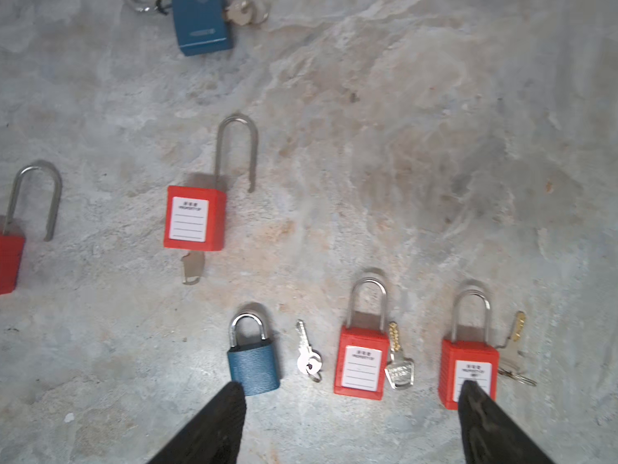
how far the large blue padlock @ (x=252, y=358) from gripper fingers
I need it in cm. A rough figure will do. Spell it out.
fifteen centimetres

Compute the distance along the gripper's forward axis from the finger tips to the red padlock @ (x=470, y=360). I need it in cm. A rough figure will do. Spell it out.
nine centimetres

Sideways adjustment for the shackle @ (x=41, y=165)? I need it in cm. A rough figure will do. Spell it out.
left by twenty-five centimetres

The key @ (x=401, y=365) within 8 centimetres of the fingers' ends?
no

How far is it, along the gripper's heading, from the fingertips to the shackle @ (x=41, y=165)? I need it in cm. A rough figure will do. Spell it out.
eighteen centimetres

Compute the lateral displacement of the red padlock @ (x=470, y=360) from the center of the fingertips. I need it in cm. A rough figure will do. Spell it out.
right by ten centimetres

